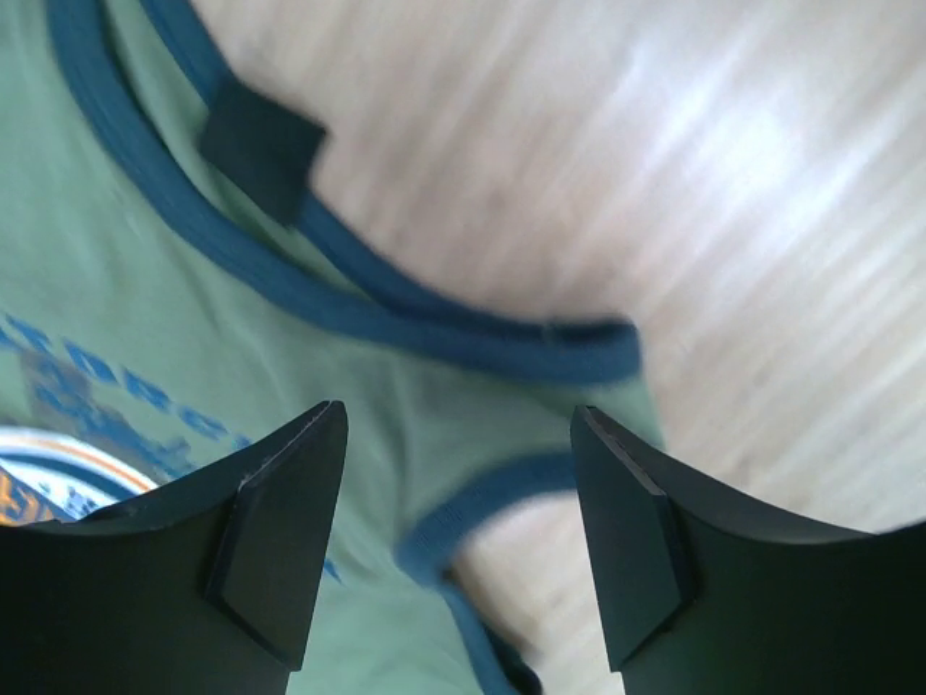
Measured at the fingertips, my distance to the navy-edged strap at 181,29 is 151 mm.
